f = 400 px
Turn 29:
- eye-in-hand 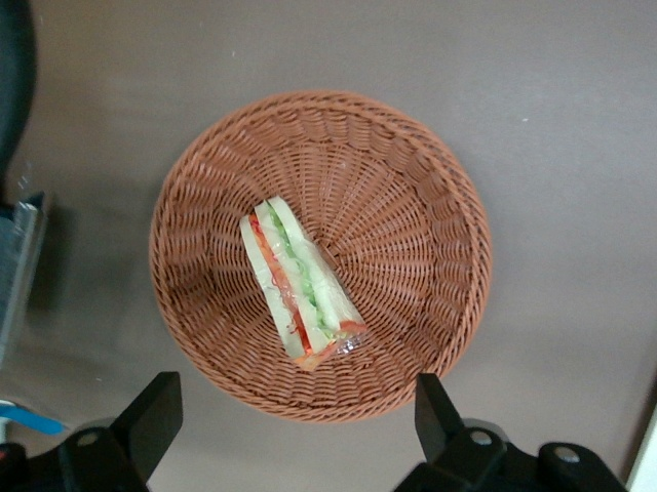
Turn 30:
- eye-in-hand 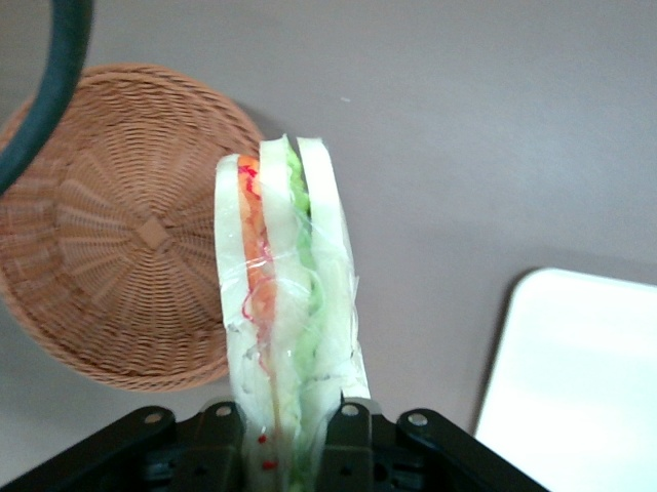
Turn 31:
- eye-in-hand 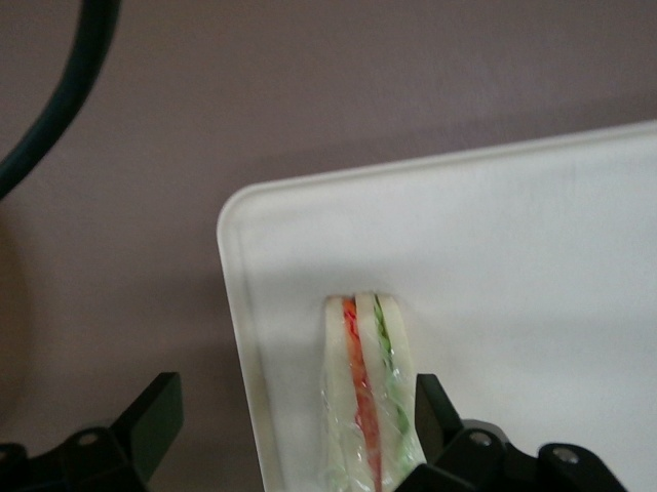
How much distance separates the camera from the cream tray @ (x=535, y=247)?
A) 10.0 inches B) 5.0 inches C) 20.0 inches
A)
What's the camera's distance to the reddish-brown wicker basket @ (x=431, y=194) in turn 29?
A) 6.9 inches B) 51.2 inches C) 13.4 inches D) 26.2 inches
C)
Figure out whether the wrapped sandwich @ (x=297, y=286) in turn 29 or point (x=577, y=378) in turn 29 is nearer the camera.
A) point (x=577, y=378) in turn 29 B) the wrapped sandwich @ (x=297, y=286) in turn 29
B)
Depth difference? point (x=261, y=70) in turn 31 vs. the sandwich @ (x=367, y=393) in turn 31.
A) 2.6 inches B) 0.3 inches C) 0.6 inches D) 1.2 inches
A)
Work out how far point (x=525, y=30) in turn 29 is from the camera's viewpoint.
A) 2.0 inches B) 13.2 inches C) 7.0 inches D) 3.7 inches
B)
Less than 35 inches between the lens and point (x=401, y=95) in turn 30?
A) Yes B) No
A)
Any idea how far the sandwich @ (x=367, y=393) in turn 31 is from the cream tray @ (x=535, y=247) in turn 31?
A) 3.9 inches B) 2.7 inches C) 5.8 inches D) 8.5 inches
C)
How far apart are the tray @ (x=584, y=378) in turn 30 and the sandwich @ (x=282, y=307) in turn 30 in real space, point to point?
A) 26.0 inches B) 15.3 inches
B)
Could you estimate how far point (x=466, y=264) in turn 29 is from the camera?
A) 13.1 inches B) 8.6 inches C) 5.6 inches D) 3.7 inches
A)
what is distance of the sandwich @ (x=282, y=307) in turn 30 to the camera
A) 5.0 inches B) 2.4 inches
A)
